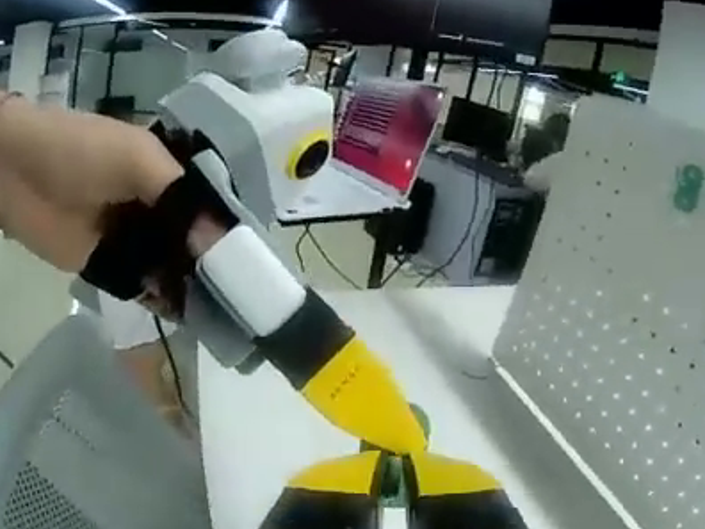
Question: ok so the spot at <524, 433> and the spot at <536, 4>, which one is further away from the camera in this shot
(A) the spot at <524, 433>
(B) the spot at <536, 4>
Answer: B

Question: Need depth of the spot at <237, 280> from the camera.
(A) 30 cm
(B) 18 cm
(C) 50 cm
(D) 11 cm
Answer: D

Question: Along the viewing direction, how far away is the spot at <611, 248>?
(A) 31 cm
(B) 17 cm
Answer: A

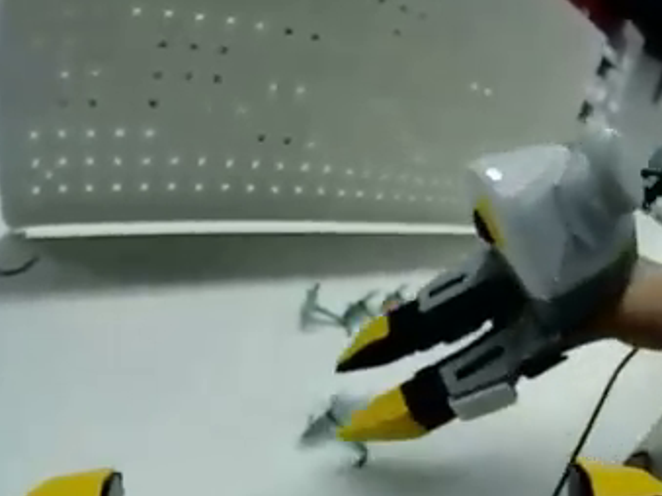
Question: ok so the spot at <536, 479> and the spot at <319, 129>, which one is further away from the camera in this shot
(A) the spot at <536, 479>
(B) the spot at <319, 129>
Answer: B

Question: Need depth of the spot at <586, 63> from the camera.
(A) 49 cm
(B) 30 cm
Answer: A

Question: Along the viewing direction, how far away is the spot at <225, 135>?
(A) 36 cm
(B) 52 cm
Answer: A

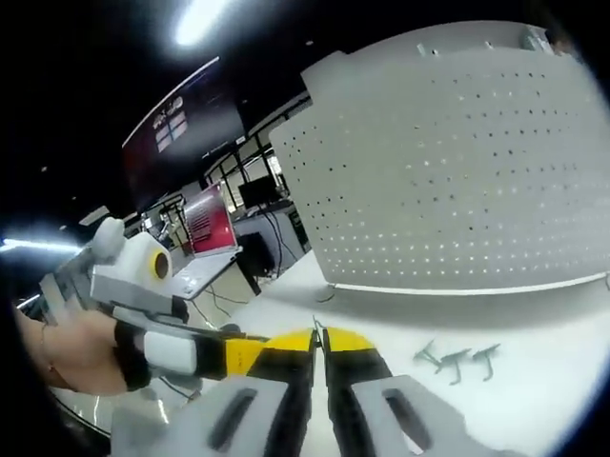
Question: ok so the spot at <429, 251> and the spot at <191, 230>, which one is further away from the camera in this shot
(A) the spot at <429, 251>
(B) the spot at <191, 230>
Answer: B

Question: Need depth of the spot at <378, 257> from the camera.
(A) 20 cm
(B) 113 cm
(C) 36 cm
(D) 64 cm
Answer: C

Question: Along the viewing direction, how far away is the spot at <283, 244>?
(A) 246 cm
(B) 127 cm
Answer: A

